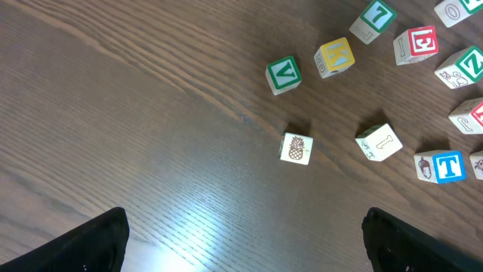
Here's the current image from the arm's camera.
Which way, left or right, should the cube located at (x=379, y=143) be dragged across the image to reach the pineapple block located at (x=296, y=146)?
Answer:
left
Is the gripper opening of 20 mm wide enough to fit around the pineapple block located at (x=296, y=146)? Yes or no?
Answer:
no
